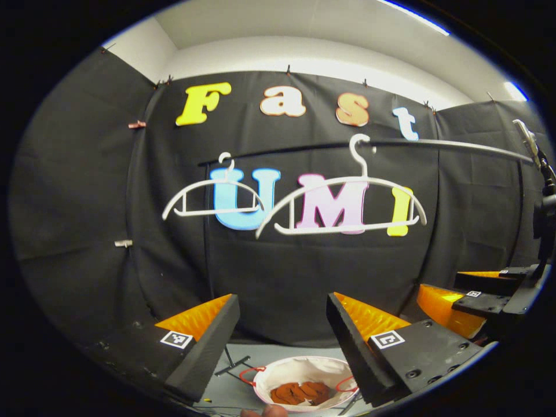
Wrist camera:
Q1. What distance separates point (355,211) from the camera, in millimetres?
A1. Point (355,211) sits about 803 mm away.

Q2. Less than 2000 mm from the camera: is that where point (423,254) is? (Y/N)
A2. Y.

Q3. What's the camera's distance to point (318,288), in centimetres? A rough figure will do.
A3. Point (318,288) sits about 82 cm away.

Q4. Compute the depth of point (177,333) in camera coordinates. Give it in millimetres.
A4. Approximately 66 mm.

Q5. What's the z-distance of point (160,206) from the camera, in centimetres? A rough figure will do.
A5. The camera is 78 cm from point (160,206).

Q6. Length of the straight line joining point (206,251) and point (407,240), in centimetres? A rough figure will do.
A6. Straight line: 97 cm.

